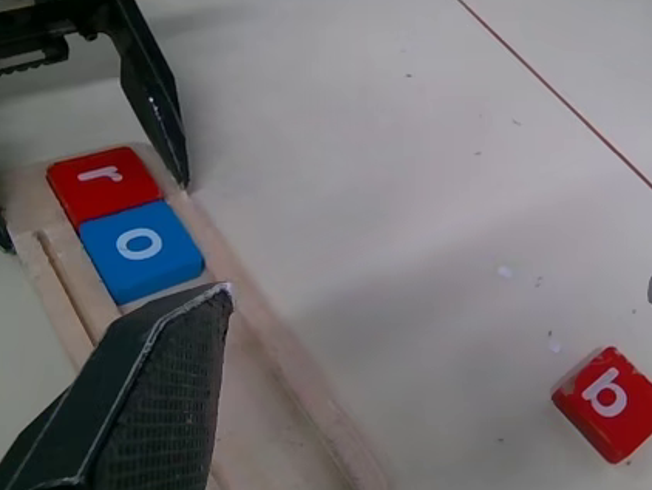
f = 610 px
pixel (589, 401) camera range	0.194 meters
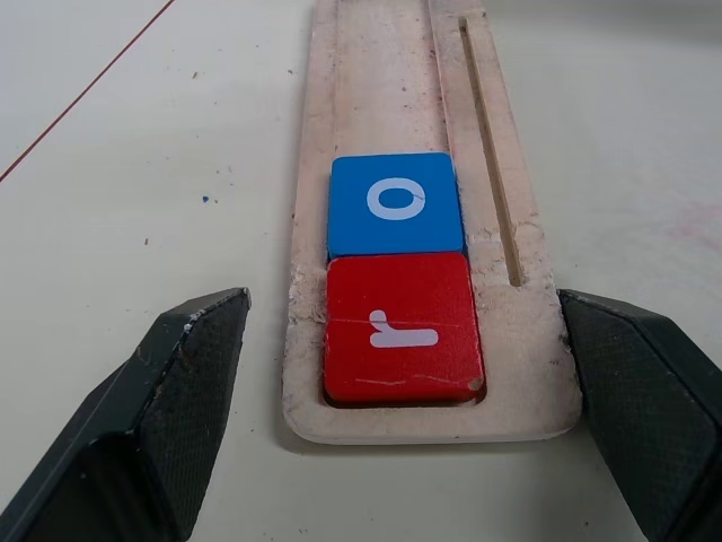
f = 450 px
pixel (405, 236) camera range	0.101 meters
